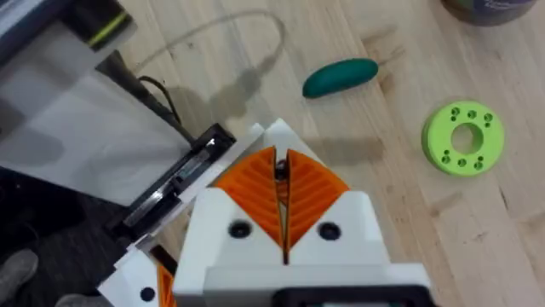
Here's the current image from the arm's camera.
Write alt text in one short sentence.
A white gripper with orange fingers points toward a dark green oblong object and a bright green ring with holes.
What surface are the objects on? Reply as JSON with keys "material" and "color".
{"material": "wood", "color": "light brown"}
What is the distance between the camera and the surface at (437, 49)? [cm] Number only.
38.0
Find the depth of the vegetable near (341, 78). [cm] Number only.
35.5
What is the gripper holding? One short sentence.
The gripper doesn't appear to be holding anything.
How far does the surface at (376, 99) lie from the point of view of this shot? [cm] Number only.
38.3
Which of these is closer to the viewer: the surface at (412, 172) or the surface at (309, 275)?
surface at (309, 275)
